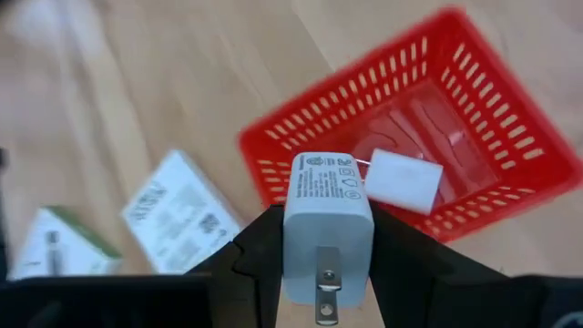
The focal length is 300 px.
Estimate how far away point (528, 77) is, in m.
0.196
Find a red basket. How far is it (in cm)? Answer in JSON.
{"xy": [428, 101], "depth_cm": 21.3}
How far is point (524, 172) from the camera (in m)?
0.164
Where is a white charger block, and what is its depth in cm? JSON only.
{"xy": [402, 180], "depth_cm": 18.8}
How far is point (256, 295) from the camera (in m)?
0.062
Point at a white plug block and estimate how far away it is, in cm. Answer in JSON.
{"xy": [329, 222], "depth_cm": 8.4}
